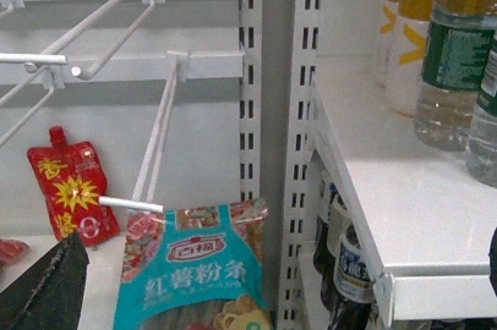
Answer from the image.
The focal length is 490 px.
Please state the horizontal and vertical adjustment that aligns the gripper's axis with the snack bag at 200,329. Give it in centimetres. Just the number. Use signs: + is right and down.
-5, 35

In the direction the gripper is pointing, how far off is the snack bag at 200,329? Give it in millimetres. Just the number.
265

